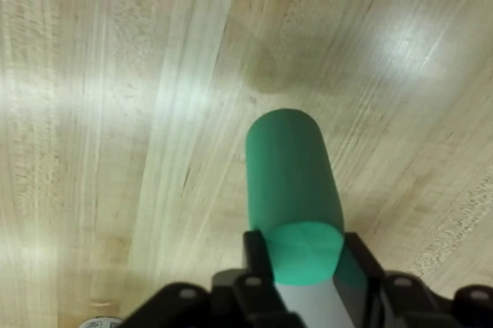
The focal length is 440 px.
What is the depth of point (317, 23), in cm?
22.4
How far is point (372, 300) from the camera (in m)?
0.134
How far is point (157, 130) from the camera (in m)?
0.268
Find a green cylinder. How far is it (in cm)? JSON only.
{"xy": [294, 203], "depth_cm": 16.0}
